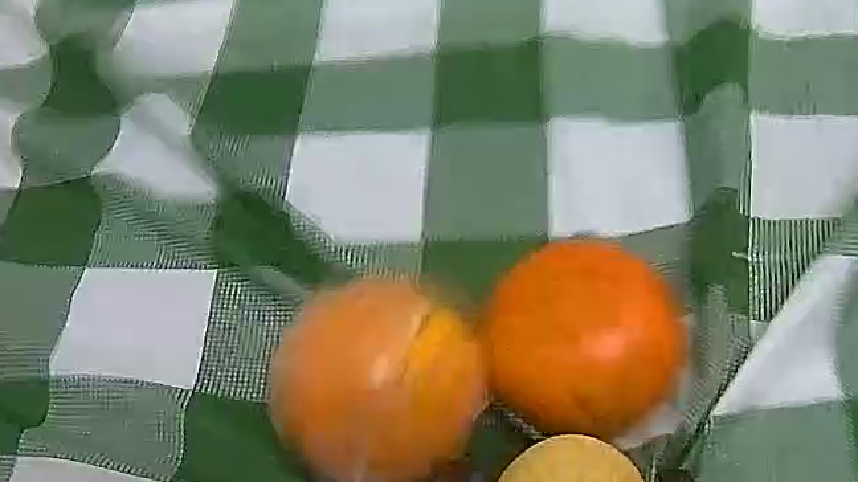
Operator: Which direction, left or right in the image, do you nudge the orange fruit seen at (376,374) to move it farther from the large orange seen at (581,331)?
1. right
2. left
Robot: 2
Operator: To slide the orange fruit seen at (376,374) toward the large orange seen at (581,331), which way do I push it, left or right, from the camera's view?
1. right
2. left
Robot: 1
